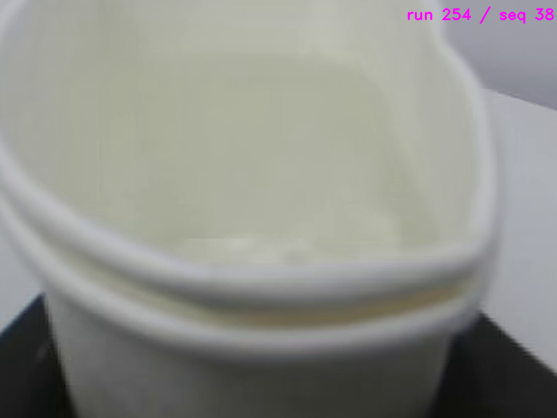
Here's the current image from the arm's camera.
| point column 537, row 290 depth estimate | 227mm. |
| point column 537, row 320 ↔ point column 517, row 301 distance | 8mm. |
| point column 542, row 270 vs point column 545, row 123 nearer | Point column 542, row 270. |
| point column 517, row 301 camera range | 223mm. |
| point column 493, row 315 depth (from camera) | 219mm. |
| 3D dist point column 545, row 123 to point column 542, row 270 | 96mm. |
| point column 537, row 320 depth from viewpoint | 218mm. |
